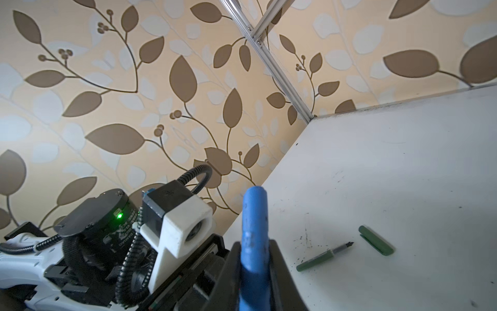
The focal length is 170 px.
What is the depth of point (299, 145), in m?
0.716
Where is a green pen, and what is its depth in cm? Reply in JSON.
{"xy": [322, 257], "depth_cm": 33.2}
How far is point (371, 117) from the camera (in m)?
0.527
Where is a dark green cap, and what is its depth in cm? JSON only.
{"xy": [377, 241], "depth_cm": 28.7}
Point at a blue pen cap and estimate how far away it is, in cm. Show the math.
Position in the image: (254, 215)
Opposite edges: (240, 248), (269, 248)
Span in the image = 269 - 240 = 29 px
Physical span ≈ 1.3 cm
Distance = focal length * physical span / span in the image = 170 * 1.3 / 29 = 7.6 cm
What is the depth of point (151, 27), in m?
0.601
